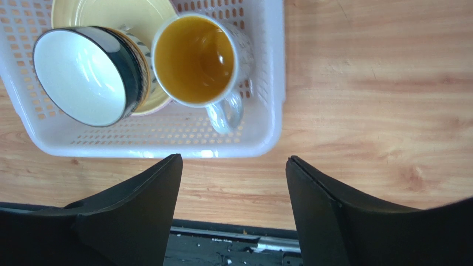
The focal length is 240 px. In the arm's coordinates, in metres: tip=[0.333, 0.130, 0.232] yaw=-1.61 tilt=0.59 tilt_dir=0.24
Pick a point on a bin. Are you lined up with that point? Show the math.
Bin: pixel (269, 83)
Where the gripper would land: (258, 102)
Error right in the image ~ 0.016 m
Error up in the image ~ 0.034 m
Image right, in the arm's axes = (cos(yaw), sin(yaw)) = (cos(-1.61), sin(-1.61)) = (-0.039, -0.999)
Image up, in the arm's axes = (-sin(yaw), cos(yaw)) = (0.999, -0.039)
Move = error right * image right + error up * image up = 0.016 * (-0.039, -0.999) + 0.034 * (0.999, -0.039) = (0.033, -0.017) m
Target = tip + move = (0.333, 0.130) + (0.033, -0.017) = (0.366, 0.113) m
Length of the move = sqrt(0.033**2 + (-0.017)**2) = 0.037 m
Lined up (within 0.02 m)? 0.037 >= 0.02, so no
